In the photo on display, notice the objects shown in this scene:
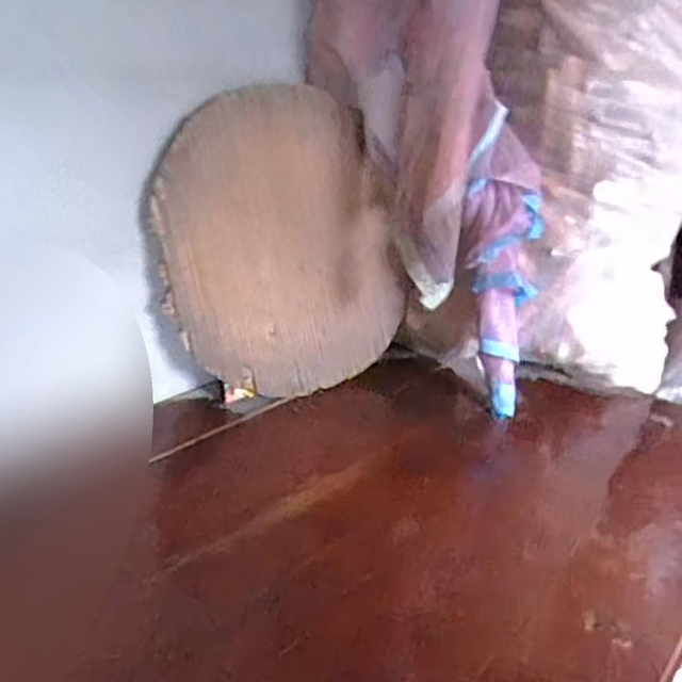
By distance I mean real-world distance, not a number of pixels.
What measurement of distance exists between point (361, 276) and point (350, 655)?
594 millimetres

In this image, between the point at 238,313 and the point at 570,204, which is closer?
the point at 238,313

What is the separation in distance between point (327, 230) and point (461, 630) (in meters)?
0.579

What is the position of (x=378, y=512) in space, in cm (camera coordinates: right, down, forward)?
(4.1, 18.6, 71.8)

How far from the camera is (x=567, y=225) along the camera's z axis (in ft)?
3.175

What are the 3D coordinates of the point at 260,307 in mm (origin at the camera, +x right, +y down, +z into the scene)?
(-109, -45, 892)

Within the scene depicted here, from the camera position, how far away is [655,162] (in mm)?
1088

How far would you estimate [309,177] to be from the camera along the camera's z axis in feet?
3.032

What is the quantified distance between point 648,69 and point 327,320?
766mm

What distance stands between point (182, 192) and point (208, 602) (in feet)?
1.568

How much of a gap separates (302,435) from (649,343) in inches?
24.07

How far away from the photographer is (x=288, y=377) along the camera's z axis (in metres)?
0.935

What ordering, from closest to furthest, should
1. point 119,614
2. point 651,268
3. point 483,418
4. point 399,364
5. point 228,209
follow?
point 119,614, point 228,209, point 483,418, point 651,268, point 399,364

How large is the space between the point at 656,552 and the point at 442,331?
46.4 cm

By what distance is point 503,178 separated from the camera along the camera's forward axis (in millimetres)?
941

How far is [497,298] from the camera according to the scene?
94.0cm

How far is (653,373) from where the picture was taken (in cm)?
108.8

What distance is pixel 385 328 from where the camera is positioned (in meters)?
1.046

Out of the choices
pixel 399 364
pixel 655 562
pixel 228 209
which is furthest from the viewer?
pixel 399 364

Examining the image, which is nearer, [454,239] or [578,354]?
[454,239]

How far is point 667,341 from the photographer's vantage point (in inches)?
41.57

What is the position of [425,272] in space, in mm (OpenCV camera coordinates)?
(112, -91, 872)

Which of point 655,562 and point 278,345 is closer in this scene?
point 655,562
